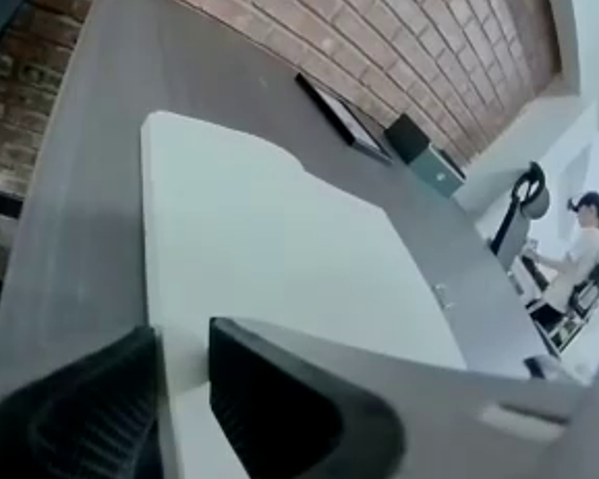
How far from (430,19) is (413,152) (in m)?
0.34

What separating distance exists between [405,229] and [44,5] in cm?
67.2

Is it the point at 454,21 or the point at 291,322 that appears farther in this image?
the point at 454,21

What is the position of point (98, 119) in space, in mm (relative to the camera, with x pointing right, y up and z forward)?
(-112, 67, 143)

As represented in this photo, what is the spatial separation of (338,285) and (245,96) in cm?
23.6

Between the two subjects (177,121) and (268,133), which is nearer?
(177,121)

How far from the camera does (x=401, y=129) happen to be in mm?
833

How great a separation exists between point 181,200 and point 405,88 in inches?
34.99

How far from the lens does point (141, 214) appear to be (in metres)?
0.14

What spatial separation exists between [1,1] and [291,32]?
547 mm

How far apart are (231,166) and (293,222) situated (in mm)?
56

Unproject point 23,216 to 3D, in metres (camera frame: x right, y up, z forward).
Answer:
(-0.102, 0.004, 0.088)

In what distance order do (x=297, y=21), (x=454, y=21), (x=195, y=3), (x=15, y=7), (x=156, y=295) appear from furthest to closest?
1. (x=454, y=21)
2. (x=297, y=21)
3. (x=195, y=3)
4. (x=15, y=7)
5. (x=156, y=295)

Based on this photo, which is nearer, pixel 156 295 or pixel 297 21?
pixel 156 295

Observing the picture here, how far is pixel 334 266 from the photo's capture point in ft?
0.73

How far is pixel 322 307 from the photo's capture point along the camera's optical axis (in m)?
0.19

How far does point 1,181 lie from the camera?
0.54 m

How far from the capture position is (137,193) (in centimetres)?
14.1

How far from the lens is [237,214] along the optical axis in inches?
7.02

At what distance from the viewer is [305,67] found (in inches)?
26.30

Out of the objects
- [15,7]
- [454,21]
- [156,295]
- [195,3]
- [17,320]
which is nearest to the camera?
[17,320]

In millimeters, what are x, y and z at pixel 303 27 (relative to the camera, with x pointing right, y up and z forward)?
(36, 433, 581)

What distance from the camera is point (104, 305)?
100mm
